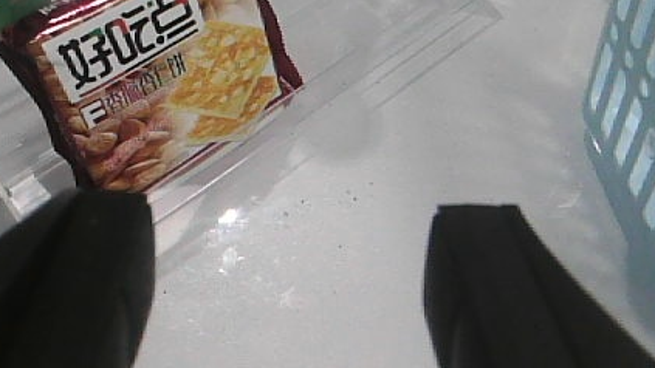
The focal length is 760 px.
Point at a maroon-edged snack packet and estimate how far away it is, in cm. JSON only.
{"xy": [152, 68], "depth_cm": 38.1}
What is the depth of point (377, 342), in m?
0.376
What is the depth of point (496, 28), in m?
0.518
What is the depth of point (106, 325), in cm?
8.5
